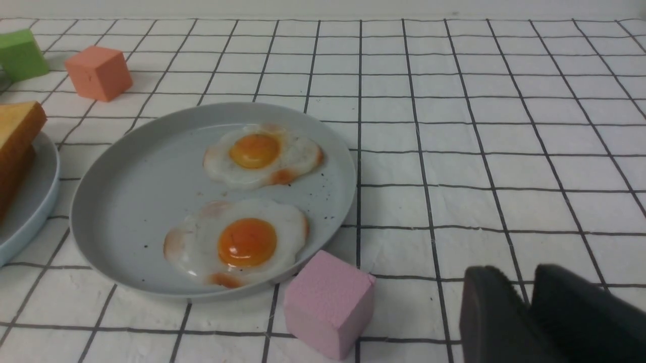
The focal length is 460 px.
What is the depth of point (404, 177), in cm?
33.4
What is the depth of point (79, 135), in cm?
37.9
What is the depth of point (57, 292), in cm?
26.9
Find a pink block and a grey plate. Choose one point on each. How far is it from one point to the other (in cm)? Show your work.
Pink block: pixel (328, 302), depth ≈ 22.2 cm
Grey plate: pixel (136, 192), depth ≈ 32.6 cm
Difference across the image ≈ 14.7 cm
Depth difference = 32.6 − 22.2 = 10.4 cm
Straight-line distance = √(difference across the image² + depth difference²) = √(14.7² + 10.4²) = 18.0 cm
